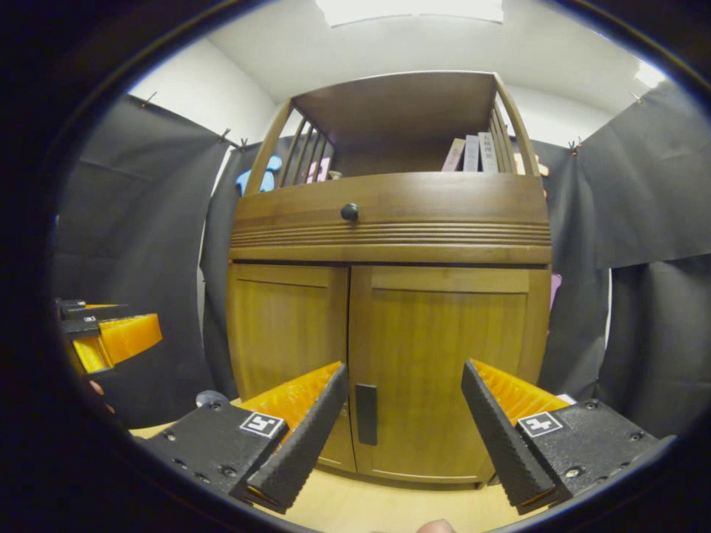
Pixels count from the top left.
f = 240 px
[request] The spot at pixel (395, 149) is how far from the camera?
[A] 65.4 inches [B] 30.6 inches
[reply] B
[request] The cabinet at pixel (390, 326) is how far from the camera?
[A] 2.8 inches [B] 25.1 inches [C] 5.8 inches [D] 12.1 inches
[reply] D
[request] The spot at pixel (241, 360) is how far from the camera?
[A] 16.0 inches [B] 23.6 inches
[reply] A
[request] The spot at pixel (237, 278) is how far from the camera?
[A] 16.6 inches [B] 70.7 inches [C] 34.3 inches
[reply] A
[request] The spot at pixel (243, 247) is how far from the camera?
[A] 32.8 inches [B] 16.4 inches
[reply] B
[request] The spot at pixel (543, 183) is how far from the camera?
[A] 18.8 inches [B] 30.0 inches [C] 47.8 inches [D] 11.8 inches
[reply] B
